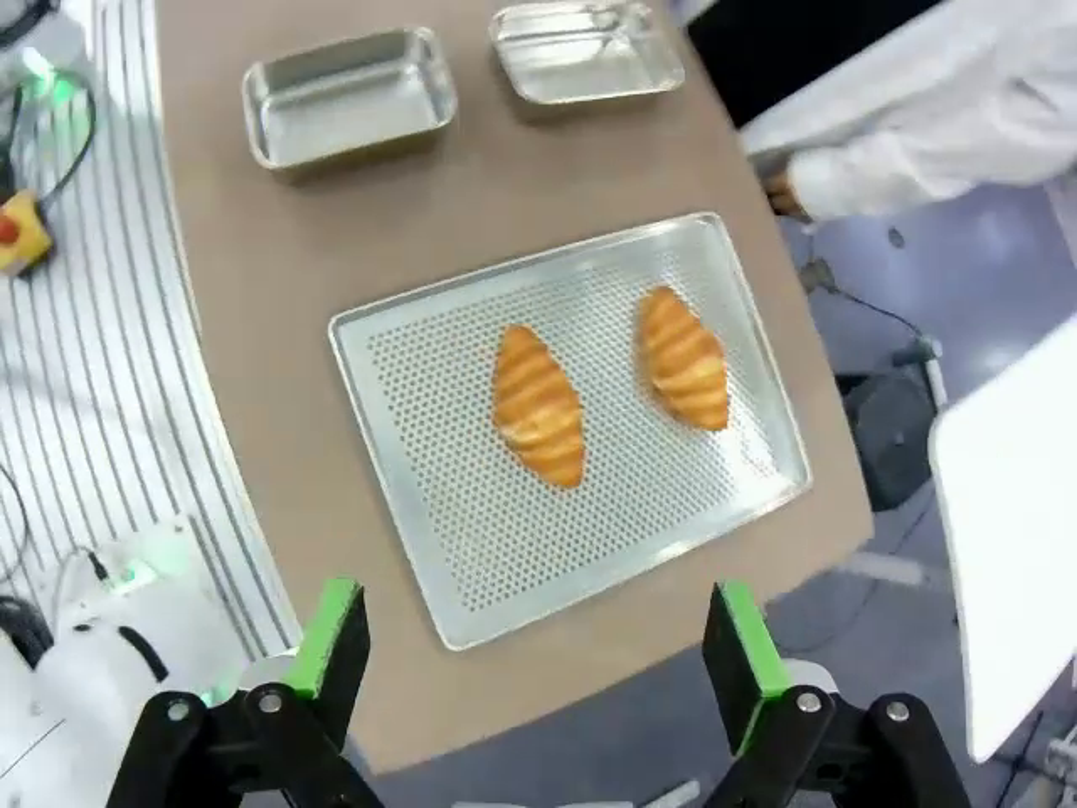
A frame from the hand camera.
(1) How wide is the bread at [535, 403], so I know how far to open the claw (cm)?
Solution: about 7 cm
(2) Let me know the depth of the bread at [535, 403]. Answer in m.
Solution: about 0.50 m
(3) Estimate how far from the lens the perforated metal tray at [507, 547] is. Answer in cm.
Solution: about 53 cm
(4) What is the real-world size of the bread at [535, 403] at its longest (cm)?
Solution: about 13 cm
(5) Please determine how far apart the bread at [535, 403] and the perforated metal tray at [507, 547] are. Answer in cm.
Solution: about 13 cm
